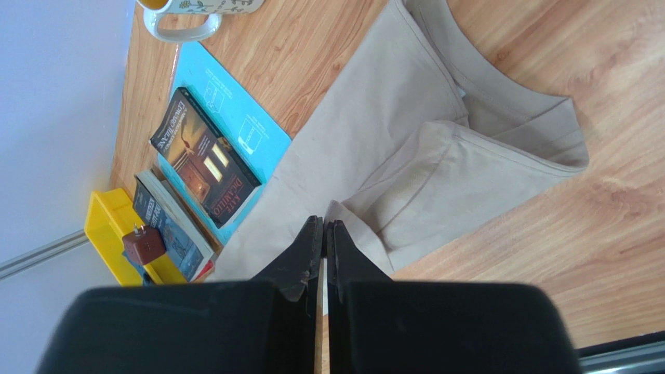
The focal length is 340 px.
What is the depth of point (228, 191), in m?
0.524
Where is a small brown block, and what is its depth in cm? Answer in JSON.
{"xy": [143, 243], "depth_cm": 66.6}
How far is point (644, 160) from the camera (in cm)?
24.2
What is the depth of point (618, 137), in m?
0.245
